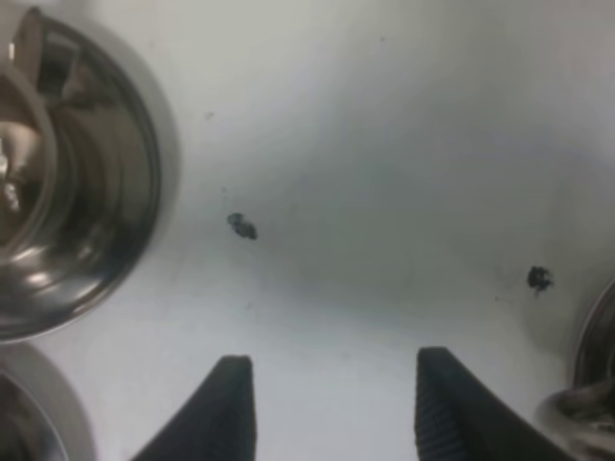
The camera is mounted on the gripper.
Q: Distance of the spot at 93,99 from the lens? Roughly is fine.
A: Roughly 17 cm.
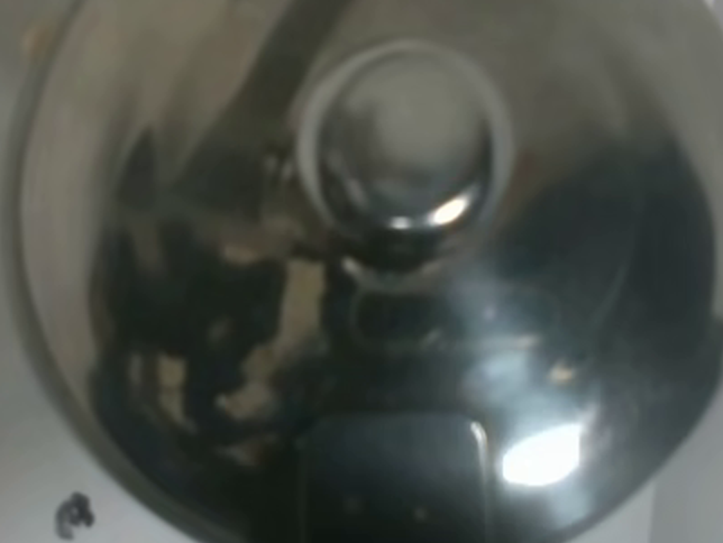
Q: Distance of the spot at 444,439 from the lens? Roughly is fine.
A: Roughly 10 cm.
